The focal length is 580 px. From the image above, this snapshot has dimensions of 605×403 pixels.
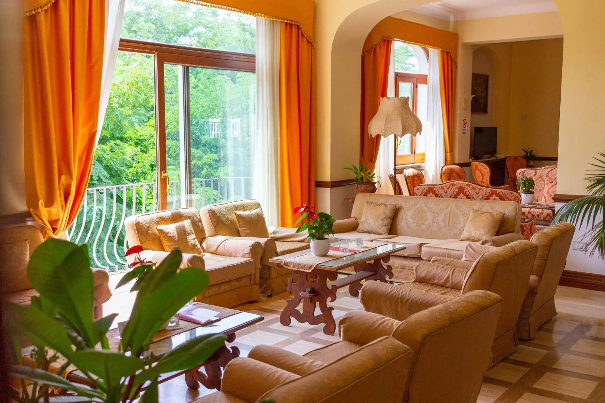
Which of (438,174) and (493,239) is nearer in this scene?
(493,239)

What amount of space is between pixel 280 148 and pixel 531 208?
3069mm

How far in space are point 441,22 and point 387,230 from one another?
4.52 meters

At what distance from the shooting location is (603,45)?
18.1 ft

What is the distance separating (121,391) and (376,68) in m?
7.30

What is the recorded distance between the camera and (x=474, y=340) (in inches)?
92.3

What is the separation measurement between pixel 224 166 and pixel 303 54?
1.72 metres

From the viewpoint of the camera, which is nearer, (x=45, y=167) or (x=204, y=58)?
(x=45, y=167)

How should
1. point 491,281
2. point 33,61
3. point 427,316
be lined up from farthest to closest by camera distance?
point 33,61 → point 491,281 → point 427,316

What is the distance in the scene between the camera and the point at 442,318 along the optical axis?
216 cm

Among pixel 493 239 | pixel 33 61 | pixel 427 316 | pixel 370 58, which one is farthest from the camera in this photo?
pixel 370 58

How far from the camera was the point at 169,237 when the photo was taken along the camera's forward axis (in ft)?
16.2

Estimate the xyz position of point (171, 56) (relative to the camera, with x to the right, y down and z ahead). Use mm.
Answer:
(-1273, -1418, 5613)

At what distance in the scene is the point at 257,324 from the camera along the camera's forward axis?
4613mm

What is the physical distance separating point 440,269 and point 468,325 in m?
1.93

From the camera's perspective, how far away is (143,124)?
5.52 meters

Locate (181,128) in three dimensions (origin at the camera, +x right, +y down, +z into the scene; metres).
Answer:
(-1.22, -0.74, 5.81)

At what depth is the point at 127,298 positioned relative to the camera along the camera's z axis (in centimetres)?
516

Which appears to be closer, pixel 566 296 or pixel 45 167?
pixel 45 167

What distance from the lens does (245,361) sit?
2.31m

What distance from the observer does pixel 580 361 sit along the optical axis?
388 centimetres

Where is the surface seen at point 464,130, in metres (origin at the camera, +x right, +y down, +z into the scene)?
(2.79, -1.22, 9.91)

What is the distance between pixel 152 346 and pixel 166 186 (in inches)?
112
